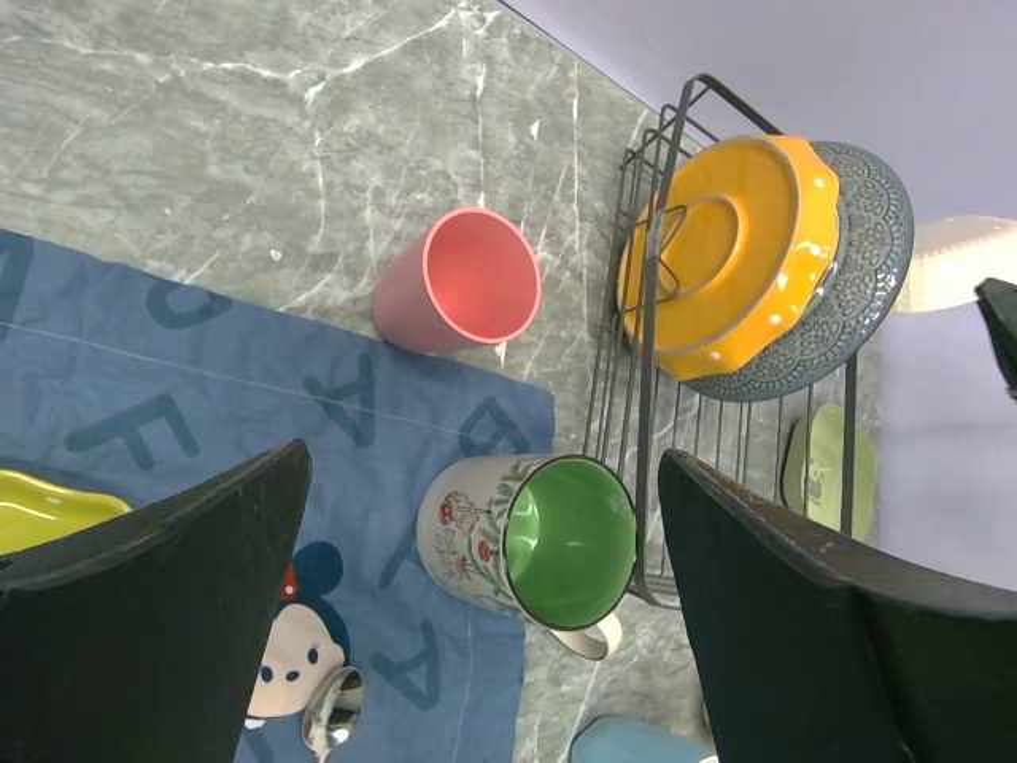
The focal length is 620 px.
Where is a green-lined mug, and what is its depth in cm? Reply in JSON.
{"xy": [525, 536], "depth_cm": 45.1}
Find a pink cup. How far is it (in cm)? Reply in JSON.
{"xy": [461, 290], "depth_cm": 41.5}
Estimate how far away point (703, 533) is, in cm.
11.4
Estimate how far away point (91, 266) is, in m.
0.333
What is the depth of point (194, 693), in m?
0.097
